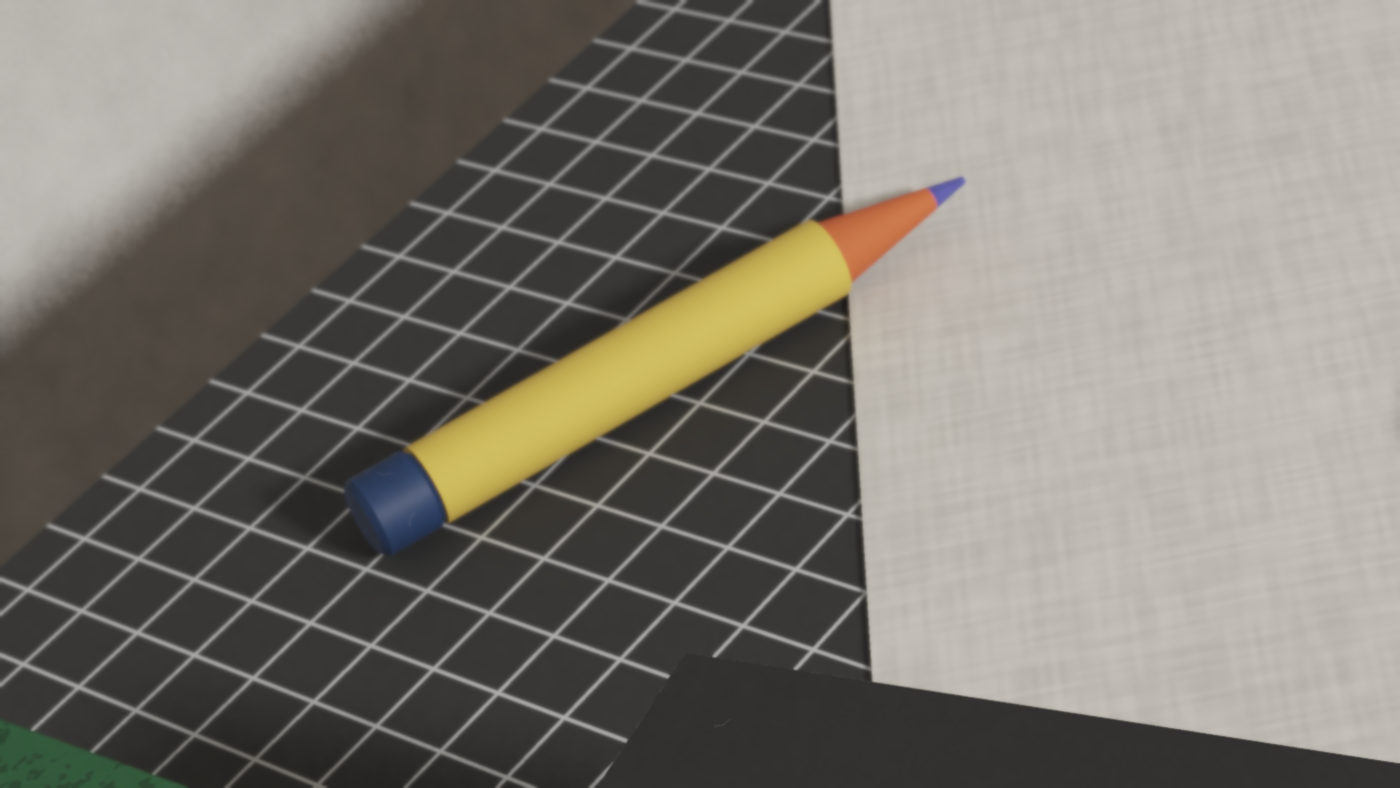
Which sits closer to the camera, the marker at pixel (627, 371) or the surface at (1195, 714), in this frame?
the surface at (1195, 714)
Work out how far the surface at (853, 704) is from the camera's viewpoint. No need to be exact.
15 in
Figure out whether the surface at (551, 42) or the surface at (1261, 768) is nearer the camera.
the surface at (1261, 768)
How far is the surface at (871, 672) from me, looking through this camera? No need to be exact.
19 in
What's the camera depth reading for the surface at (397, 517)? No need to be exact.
21 in
